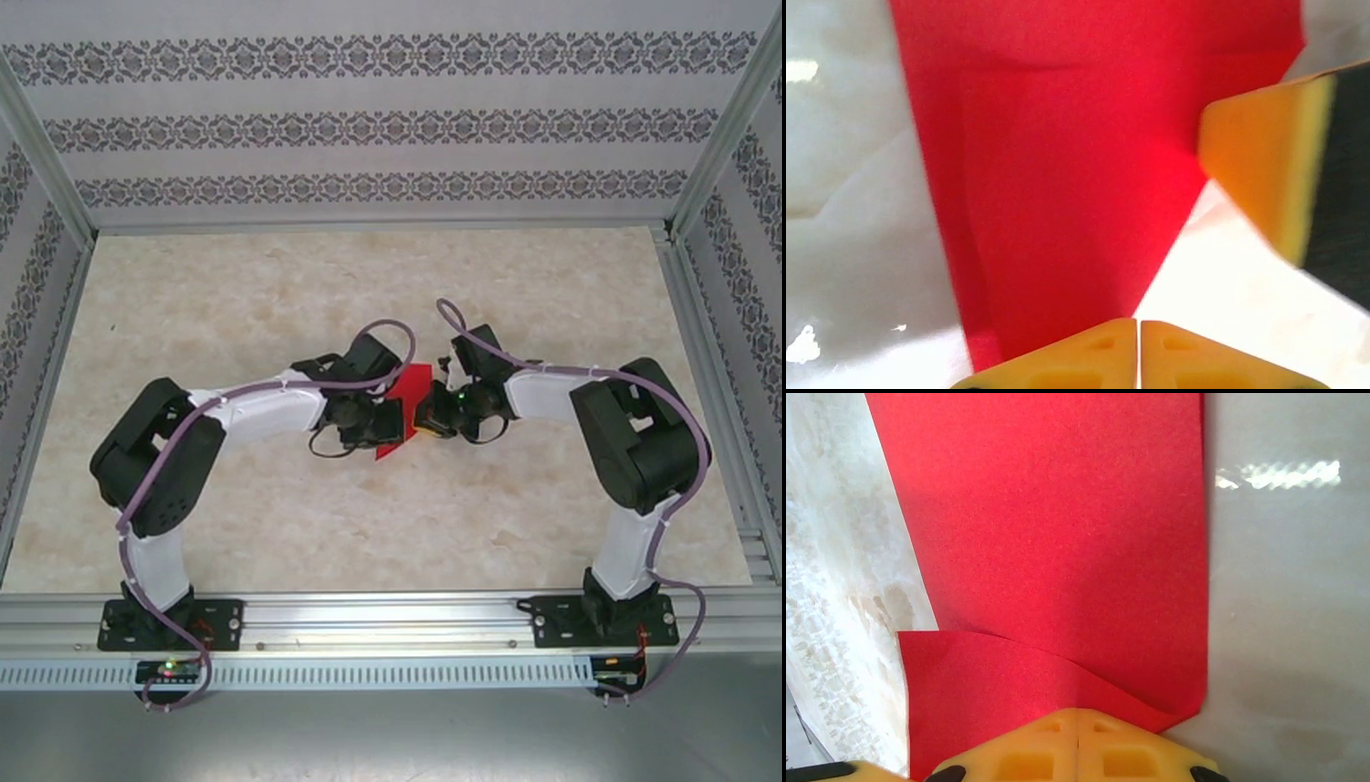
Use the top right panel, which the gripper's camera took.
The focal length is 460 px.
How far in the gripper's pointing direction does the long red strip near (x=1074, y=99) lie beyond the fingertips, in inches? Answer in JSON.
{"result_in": 1.0}
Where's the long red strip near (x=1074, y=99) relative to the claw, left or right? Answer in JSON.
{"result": "left"}
